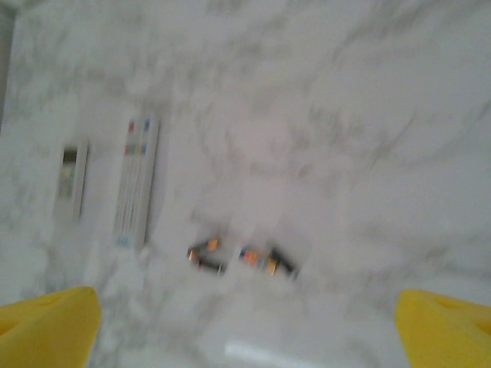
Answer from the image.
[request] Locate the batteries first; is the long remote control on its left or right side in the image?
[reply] left
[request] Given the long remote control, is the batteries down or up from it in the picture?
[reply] down
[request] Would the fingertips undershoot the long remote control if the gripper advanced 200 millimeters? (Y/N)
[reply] Y
